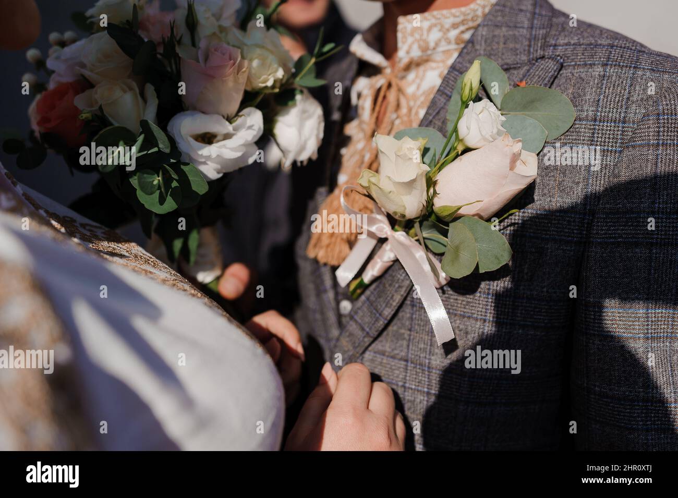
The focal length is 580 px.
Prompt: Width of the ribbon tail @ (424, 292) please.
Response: Looks like 1.0 centimetres.

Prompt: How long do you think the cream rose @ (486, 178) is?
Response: It's about 6.2 centimetres long.

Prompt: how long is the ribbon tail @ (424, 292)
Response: About 6.9 centimetres.

